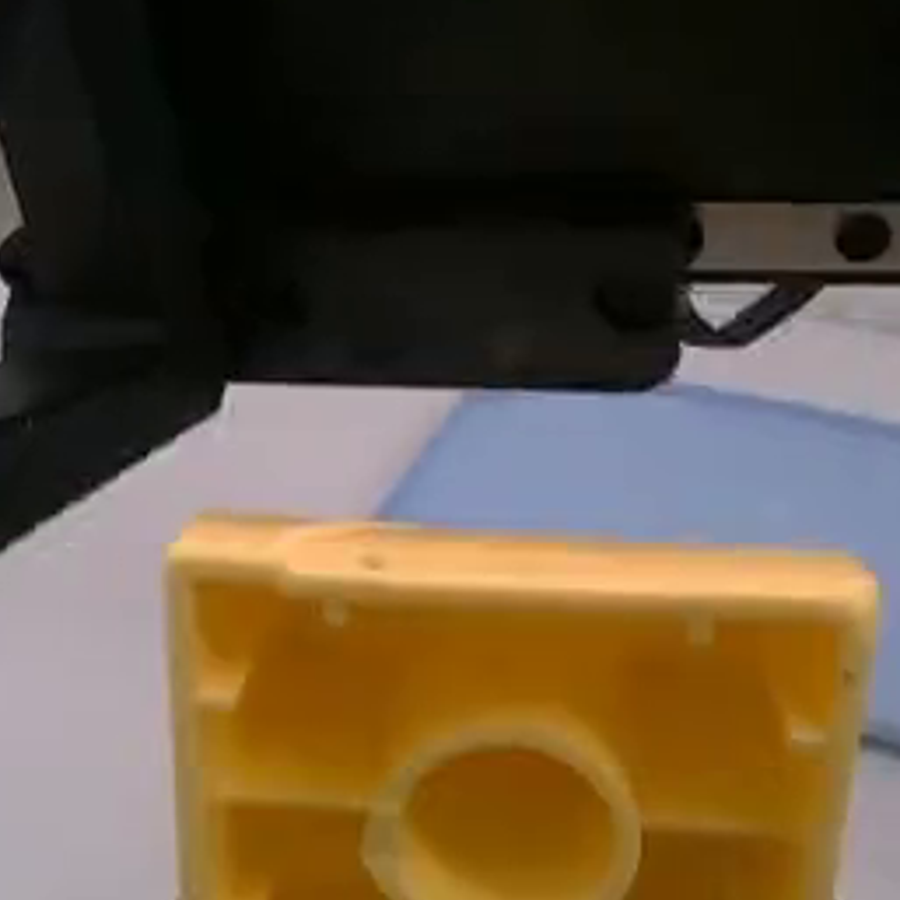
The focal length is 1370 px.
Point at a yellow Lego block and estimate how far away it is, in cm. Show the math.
Location: (513, 789)
Opposite edges: (183, 894), (831, 894)
Size in pixels = 831 - 183 = 648 px
True size ≈ 3.3 cm
Distance = focal length × true size / size in pixels = 1370 × 3.3 / 648 = 7.0 cm
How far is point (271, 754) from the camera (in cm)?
7.1
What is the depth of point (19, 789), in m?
0.47
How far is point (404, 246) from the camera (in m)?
0.14
